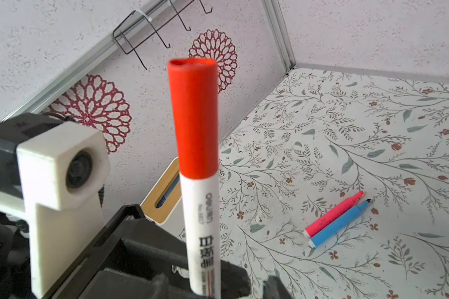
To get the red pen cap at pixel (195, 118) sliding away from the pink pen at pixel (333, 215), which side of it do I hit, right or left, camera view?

Right.

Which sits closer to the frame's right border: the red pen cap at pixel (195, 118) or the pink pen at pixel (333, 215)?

The pink pen.

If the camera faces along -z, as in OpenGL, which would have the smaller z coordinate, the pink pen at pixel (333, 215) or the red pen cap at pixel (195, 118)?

The pink pen.

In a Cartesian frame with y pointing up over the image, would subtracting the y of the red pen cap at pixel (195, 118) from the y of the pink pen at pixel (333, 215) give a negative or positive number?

Negative.

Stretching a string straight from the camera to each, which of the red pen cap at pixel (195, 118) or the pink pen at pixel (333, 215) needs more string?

The pink pen.

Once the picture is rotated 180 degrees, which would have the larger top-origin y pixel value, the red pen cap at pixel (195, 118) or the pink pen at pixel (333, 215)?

The red pen cap.

